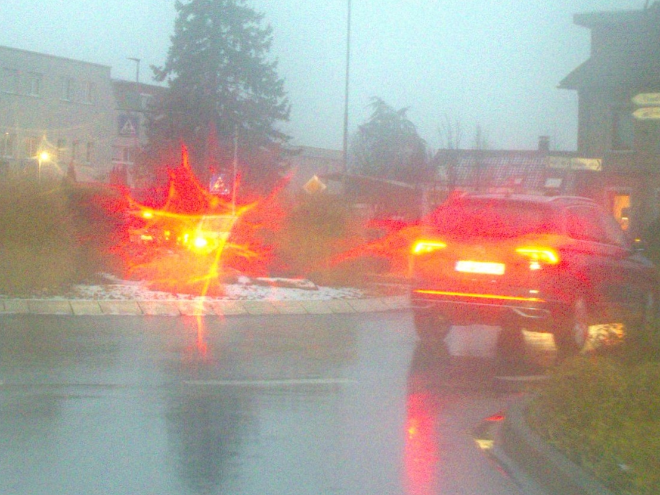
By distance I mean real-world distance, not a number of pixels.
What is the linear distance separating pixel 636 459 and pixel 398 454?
382 inches

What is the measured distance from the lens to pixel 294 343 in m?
30.6

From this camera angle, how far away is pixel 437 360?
21.3 metres

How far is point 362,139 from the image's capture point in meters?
64.1

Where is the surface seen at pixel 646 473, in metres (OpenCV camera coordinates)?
(1.68, 1.19, 10.89)

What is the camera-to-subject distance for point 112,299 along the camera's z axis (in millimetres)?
24088

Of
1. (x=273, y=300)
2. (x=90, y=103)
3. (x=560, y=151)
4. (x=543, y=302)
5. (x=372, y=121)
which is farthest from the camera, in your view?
(x=90, y=103)

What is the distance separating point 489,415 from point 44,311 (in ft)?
18.3

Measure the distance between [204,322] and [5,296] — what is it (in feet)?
8.02

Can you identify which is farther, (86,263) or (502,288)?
(86,263)

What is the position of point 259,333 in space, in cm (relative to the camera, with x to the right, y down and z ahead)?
(-88, 105, 2529)

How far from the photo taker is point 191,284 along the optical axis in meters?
25.4

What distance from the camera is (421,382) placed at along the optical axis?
21390 millimetres

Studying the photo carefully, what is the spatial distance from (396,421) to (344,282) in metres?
9.42

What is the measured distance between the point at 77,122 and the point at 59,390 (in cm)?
5167

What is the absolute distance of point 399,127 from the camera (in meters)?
64.0

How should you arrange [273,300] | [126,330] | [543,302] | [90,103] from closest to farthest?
1. [543,302]
2. [126,330]
3. [273,300]
4. [90,103]

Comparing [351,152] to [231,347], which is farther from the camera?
[351,152]

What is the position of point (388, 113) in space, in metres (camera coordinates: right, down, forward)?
(1.83, -4.17, 64.18)

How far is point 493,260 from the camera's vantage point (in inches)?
834

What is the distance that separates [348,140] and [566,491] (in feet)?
175

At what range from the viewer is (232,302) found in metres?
24.9

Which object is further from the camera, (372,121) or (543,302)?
(372,121)
